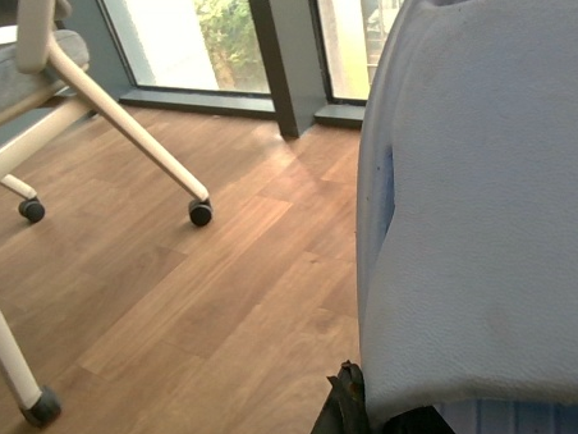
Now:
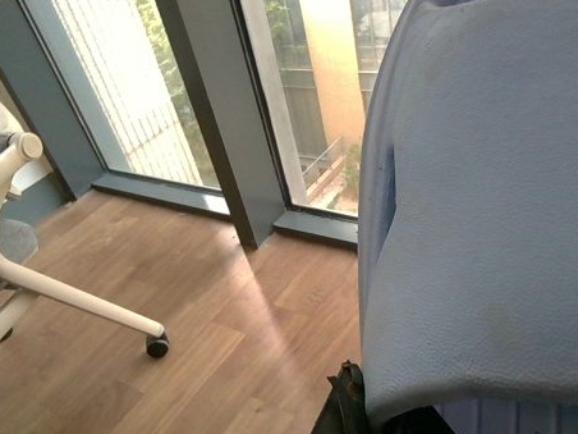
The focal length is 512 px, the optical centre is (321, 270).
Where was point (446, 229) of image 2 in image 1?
moved
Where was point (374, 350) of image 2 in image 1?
on the gripper
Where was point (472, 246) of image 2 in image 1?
moved
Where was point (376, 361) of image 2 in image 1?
on the gripper
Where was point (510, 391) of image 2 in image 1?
on the gripper
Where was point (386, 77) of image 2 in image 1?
on the gripper
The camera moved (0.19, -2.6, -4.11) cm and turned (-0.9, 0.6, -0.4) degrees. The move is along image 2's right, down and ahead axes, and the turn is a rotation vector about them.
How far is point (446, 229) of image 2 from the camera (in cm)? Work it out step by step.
Same point in image 1: it moved, so can't triangulate
Estimated depth ≈ 8.1 cm
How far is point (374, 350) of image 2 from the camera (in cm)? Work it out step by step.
Same point in image 1: it moves with the camera, so can't triangulate
Estimated depth ≈ 8.3 cm
